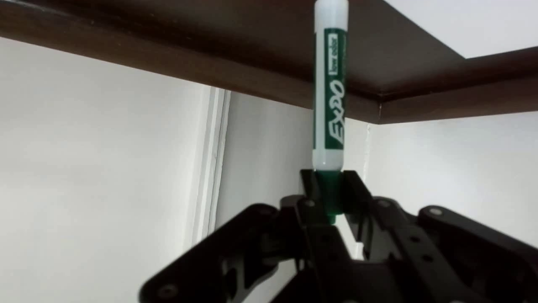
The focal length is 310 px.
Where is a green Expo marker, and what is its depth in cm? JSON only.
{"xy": [331, 70], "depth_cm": 15.9}
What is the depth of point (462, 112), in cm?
30.5
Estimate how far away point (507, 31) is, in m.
0.197
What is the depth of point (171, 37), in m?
0.265
